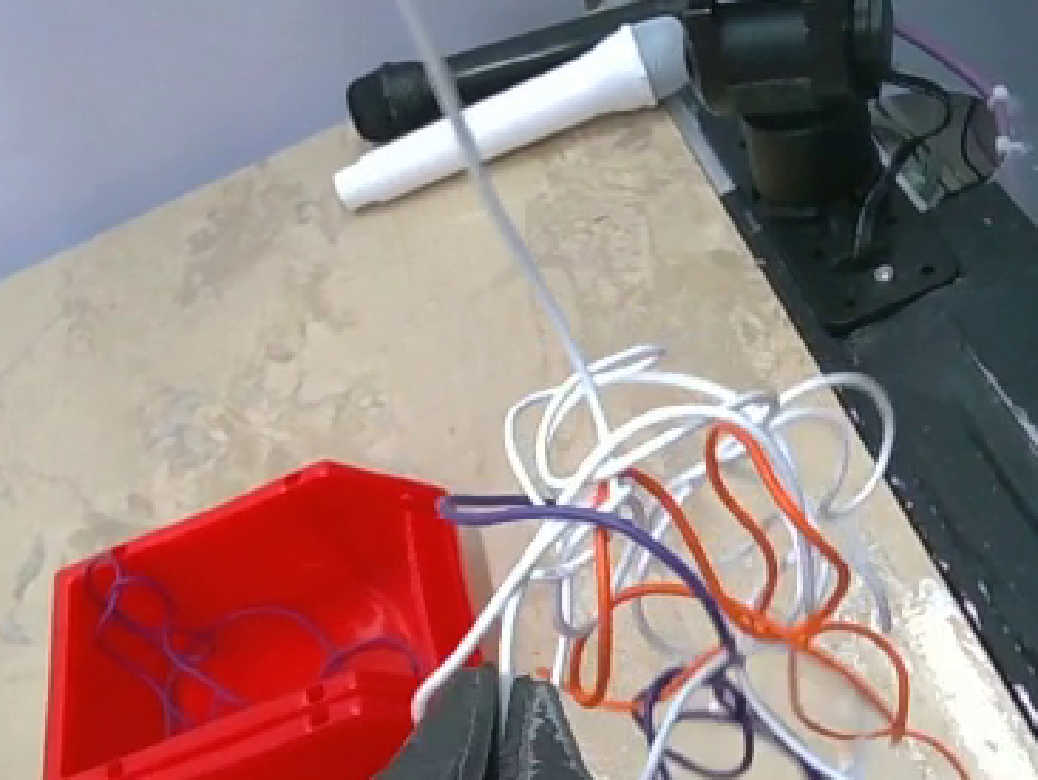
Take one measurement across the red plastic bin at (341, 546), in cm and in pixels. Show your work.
True span ≈ 18.6 cm
Edge pixels: (50, 690), (455, 536)
Span in pixels = sqrt((455 - 50)^2 + (690 - 536)^2) = 433 px
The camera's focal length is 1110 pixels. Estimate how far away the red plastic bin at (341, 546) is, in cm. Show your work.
Distance = focal length * true span / span in pixels = 1110 * 18.6 / 433 = 47.7 cm
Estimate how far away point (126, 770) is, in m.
0.434
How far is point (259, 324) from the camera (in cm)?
68.1
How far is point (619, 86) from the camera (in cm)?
65.7
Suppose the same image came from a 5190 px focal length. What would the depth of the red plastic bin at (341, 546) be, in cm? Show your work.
Distance = focal length * true span / span in pixels = 5190 * 18.6 / 433 = 222.9 cm
